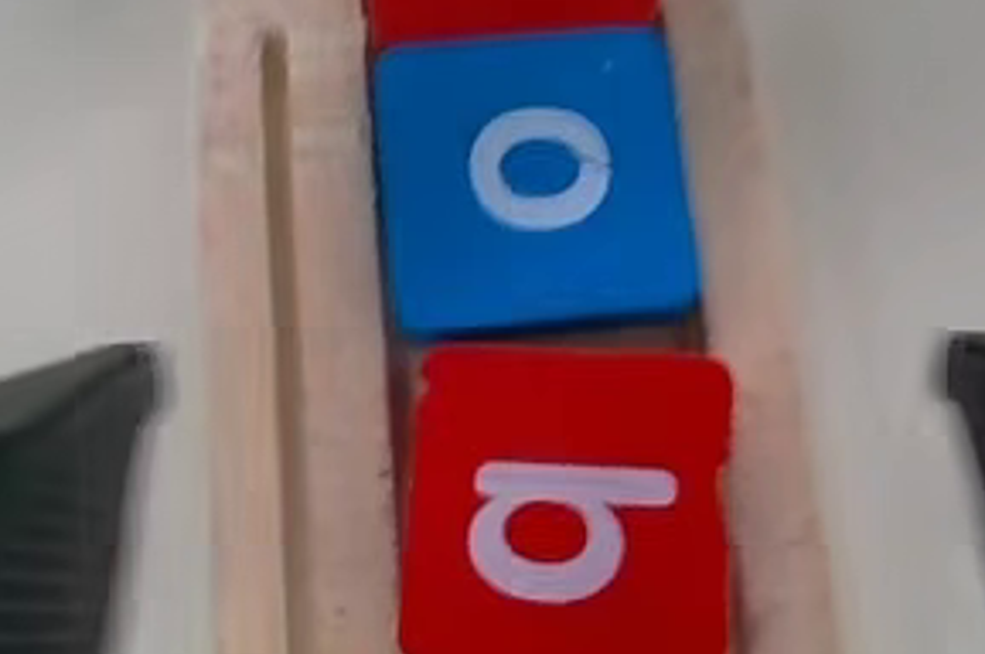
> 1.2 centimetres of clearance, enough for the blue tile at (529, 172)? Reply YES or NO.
NO
